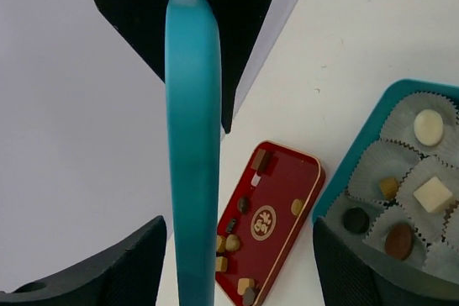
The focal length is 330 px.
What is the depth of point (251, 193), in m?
0.557
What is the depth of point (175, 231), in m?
0.095
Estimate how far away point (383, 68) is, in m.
0.431
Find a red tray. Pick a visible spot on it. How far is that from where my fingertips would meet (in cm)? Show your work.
Where the fingertips would meet: pixel (239, 227), depth ≈ 14.9 cm
Red tray: pixel (292, 176), depth ≈ 49.3 cm
Forward = object depth − fingertip depth = 49.3 − 14.9 = 34.4 cm
Right of the fingertips ≈ 7.0 cm
Down from the fingertips ≈ -3.4 cm
Distance = √(forward² + right² + down²) = √(34.4² + 7.0² + (-3.4)²) = 35.3 cm
